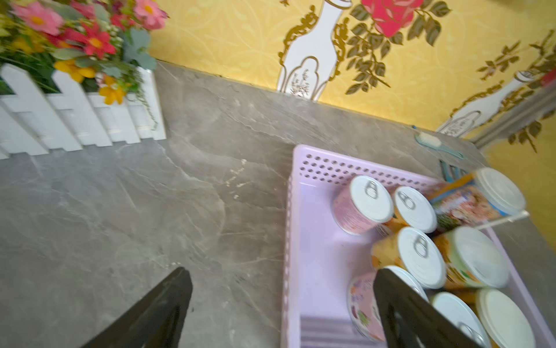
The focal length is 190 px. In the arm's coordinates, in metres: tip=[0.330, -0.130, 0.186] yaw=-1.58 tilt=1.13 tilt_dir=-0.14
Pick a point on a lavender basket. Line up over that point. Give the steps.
Lavender basket: pixel (325, 255)
Where the gripper would land: (238, 305)
Gap right in the picture ≈ 0.123 m
Gap up in the picture ≈ 0.062 m
Picture right, in the arm's axes = (cos(yaw), sin(yaw)) = (cos(-1.58), sin(-1.58)) = (-0.009, -1.000)
Picture up, in the arm's axes = (-sin(yaw), cos(yaw)) = (1.000, -0.009)
Move = gap right × picture right + gap up × picture up = 0.123 × (-0.009, -1.000) + 0.062 × (1.000, -0.009) = (0.061, -0.124) m
New position = tip + move = (0.330, -0.130) + (0.061, -0.124) = (0.391, -0.254) m
Distance to move = √(0.061² + (-0.124)²) = 0.138 m
Lined up before the move (within 0.02 m)? 0.138 ≥ 0.02, so no
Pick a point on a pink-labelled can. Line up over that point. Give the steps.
Pink-labelled can: pixel (362, 206)
Where the gripper would land: (238, 305)
Gap right in the picture ≈ 0.162 m
Gap up in the picture ≈ 0.115 m
Picture right, in the arm's axes = (cos(yaw), sin(yaw)) = (cos(-1.58), sin(-1.58)) = (-0.009, -1.000)
Picture up, in the arm's axes = (-sin(yaw), cos(yaw)) = (1.000, -0.009)
Move = gap right × picture right + gap up × picture up = 0.162 × (-0.009, -1.000) + 0.115 × (1.000, -0.009) = (0.114, -0.163) m
New position = tip + move = (0.330, -0.130) + (0.114, -0.163) = (0.444, -0.293) m
Distance to move = √(0.114² + (-0.163)²) = 0.199 m
Lined up before the move (within 0.02 m)? 0.199 ≥ 0.02, so no
